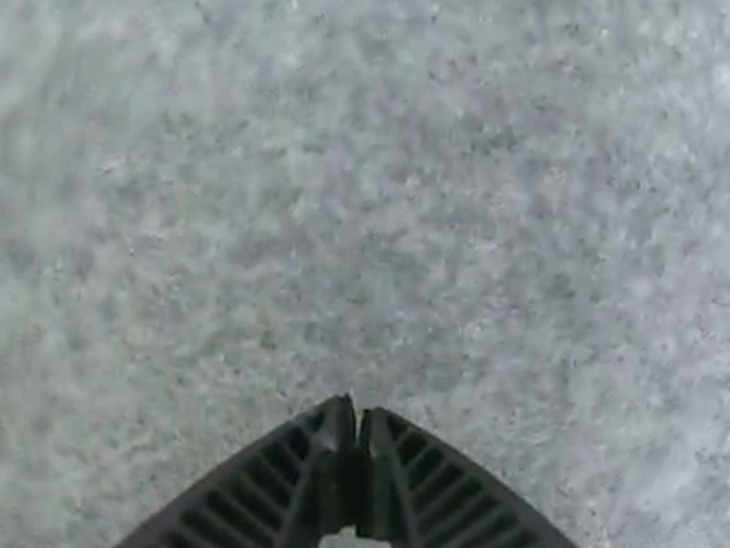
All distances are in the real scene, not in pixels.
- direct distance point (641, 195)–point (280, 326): 71mm
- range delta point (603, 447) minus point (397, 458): 36mm
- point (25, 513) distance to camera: 139mm
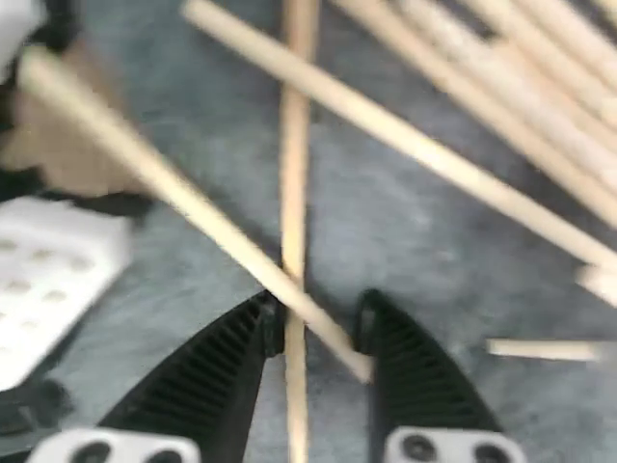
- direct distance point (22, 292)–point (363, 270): 89mm
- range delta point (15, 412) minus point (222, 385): 48mm
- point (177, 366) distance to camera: 94mm
